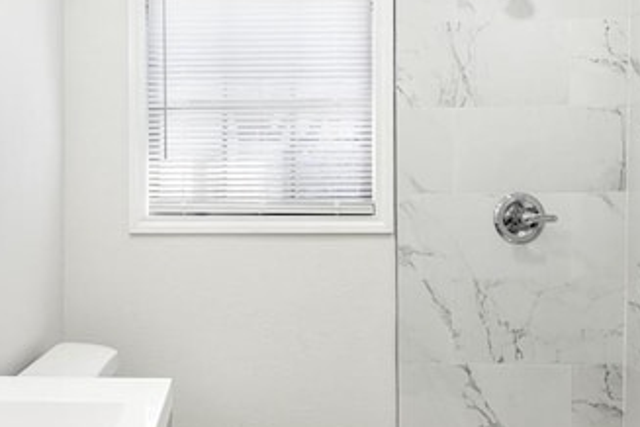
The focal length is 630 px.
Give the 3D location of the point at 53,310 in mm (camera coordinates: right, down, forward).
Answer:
(-921, 336, 2045)

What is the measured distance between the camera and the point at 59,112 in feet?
6.89

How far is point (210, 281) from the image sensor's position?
224 centimetres

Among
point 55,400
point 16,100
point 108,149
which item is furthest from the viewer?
point 108,149

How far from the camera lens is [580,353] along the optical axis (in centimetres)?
242

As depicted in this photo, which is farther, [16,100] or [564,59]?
[564,59]

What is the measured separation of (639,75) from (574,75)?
0.66 feet

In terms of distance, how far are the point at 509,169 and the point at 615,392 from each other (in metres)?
0.88

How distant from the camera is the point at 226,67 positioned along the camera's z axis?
2.27 metres

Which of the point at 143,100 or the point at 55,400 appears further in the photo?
the point at 143,100

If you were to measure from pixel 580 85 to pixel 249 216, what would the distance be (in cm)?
125

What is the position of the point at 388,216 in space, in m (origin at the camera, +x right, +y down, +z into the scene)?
(0.23, 0.01, 2.31)

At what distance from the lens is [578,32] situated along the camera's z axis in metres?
2.39

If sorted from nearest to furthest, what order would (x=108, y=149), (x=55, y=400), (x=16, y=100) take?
(x=55, y=400) → (x=16, y=100) → (x=108, y=149)

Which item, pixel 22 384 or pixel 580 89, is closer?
pixel 22 384

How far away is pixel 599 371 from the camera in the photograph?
243cm

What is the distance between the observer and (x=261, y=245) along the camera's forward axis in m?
2.26

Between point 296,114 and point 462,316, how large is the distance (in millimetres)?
933

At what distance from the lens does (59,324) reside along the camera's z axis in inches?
83.6

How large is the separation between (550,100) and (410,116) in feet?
1.62

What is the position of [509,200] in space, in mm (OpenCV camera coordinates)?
(647, -45, 2358)

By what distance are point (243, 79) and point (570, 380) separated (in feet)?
5.21

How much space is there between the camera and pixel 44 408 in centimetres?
112
